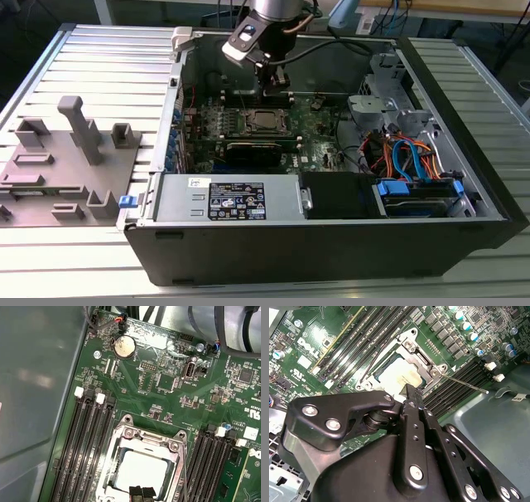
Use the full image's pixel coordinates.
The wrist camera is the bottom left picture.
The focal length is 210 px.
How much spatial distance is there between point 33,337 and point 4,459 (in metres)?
0.075

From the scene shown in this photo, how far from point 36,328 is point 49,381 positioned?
5.0cm

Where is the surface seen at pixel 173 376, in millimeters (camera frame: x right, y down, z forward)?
(42, -27, 209)

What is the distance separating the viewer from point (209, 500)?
0.205 meters

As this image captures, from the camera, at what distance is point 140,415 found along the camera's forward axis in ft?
0.684

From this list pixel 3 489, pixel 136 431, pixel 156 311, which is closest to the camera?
pixel 3 489

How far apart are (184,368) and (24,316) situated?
0.146 m

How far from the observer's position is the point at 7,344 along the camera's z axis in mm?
98

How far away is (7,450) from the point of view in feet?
0.415

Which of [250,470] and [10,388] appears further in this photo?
[250,470]

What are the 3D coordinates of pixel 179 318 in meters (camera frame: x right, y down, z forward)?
(0.051, -0.088, 0.222)

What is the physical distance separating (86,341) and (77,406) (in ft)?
0.209

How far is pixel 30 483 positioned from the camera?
188mm

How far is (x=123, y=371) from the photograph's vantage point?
0.209m

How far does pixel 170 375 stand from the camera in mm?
209

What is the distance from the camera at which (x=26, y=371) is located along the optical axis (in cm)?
12.4

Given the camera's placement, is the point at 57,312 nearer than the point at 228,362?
Yes

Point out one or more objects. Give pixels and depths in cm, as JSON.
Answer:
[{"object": "cpu cover", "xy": [146, 436], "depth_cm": 20.3}]
